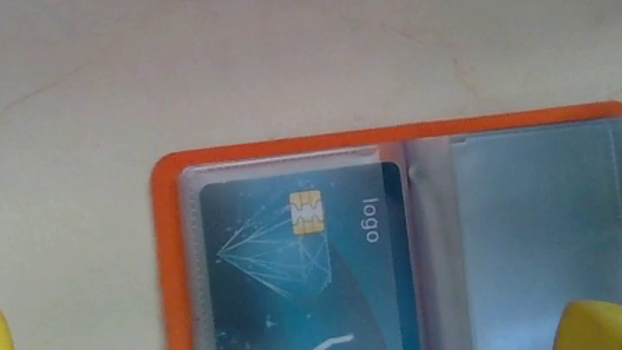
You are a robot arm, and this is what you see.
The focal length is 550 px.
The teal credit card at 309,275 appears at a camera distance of 6 inches.
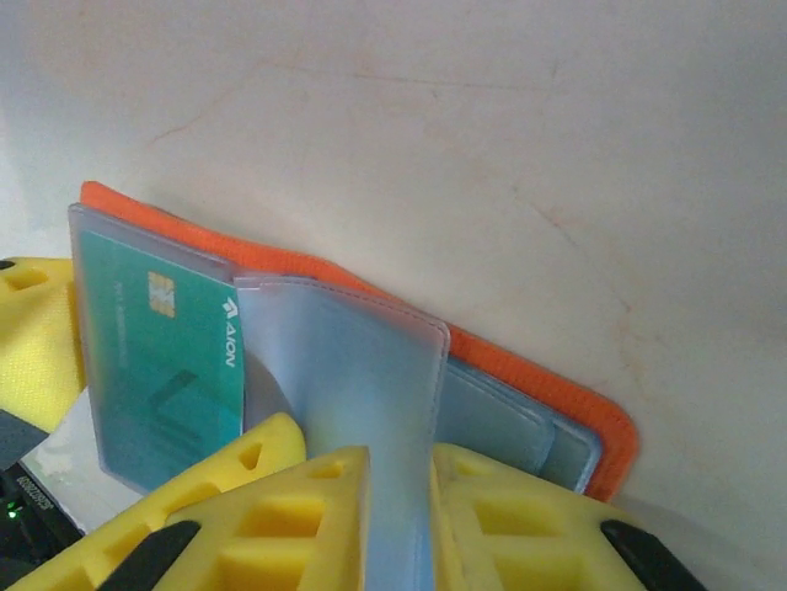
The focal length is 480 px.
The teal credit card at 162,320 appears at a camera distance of 5 inches.
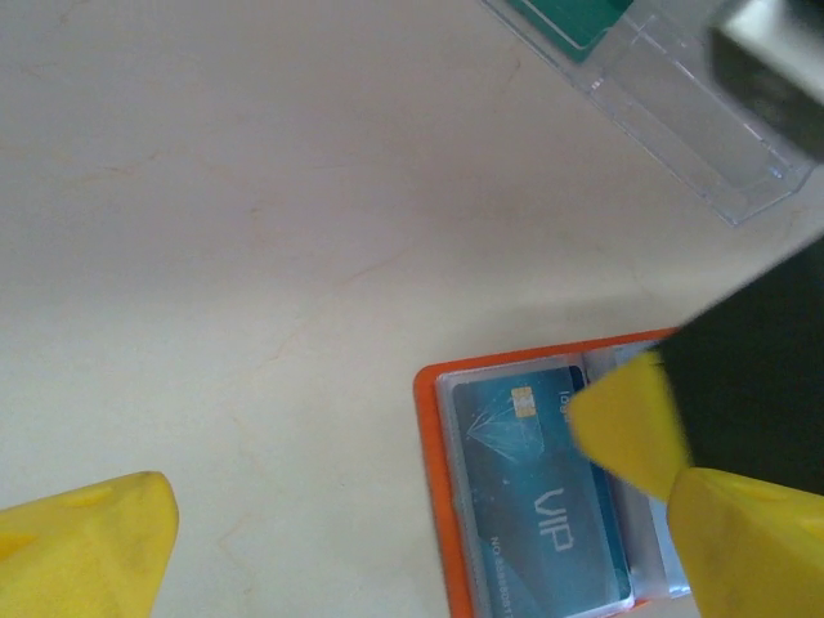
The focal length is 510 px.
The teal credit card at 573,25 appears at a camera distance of 9 inches.
